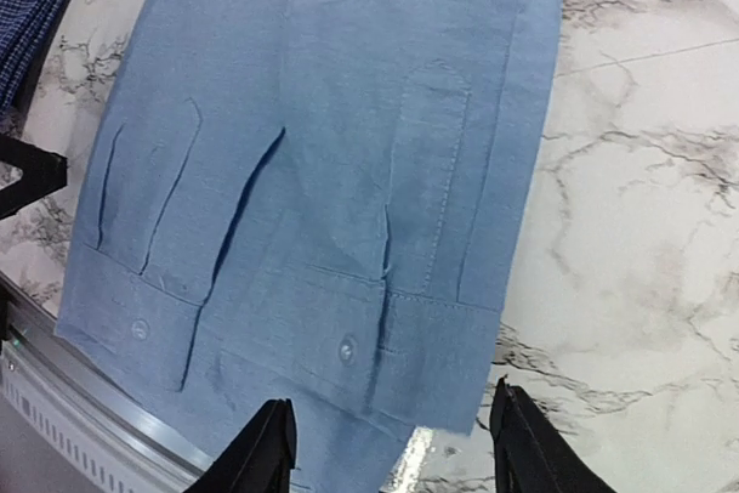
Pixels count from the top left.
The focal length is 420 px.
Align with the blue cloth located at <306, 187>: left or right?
For the blue cloth located at <306, 187>, it's left.
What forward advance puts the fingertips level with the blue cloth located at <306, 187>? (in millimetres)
It's 118 millimetres.
